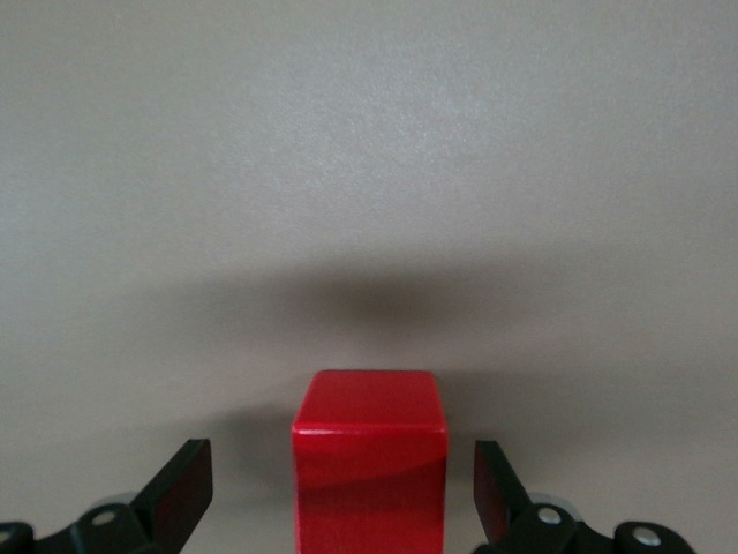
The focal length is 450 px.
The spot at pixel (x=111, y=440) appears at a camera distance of 0.19 m.
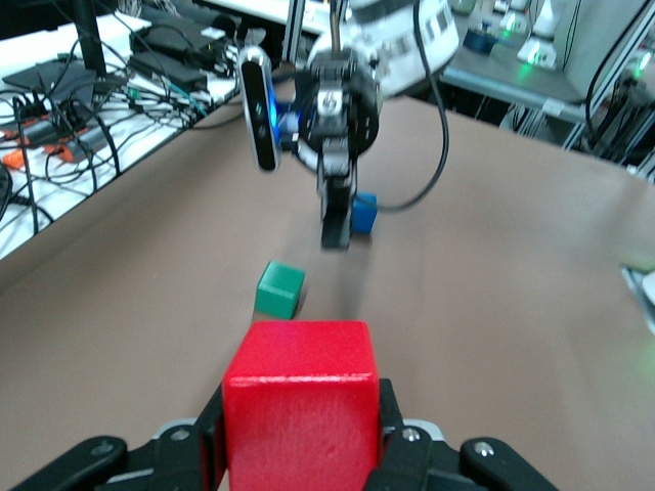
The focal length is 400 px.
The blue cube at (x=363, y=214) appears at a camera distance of 0.66 m.
